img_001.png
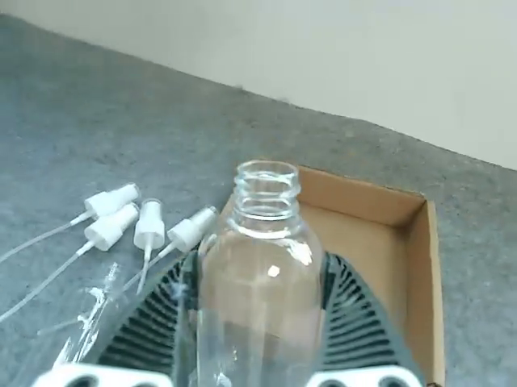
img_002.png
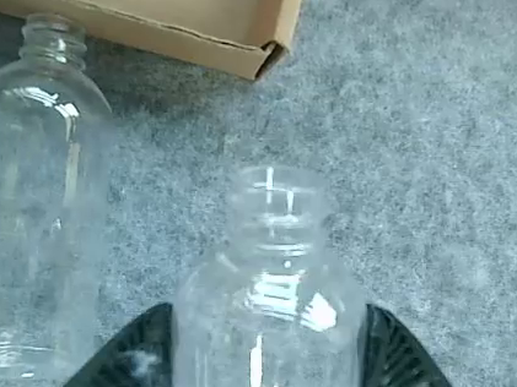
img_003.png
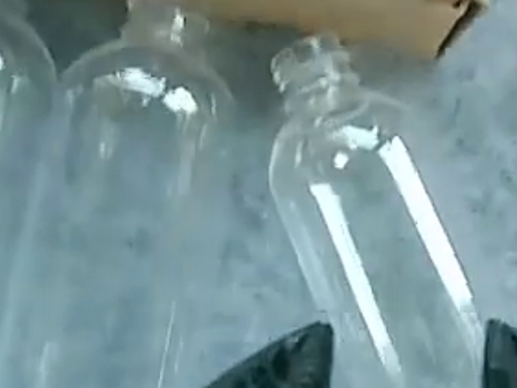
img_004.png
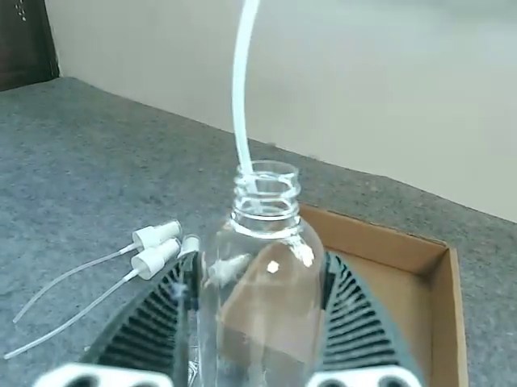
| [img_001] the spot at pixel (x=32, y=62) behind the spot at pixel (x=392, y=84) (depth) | 87 millimeters |
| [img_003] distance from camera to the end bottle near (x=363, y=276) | 212 millimeters |
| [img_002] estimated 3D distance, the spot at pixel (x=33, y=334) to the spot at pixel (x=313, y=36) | 149 millimeters |
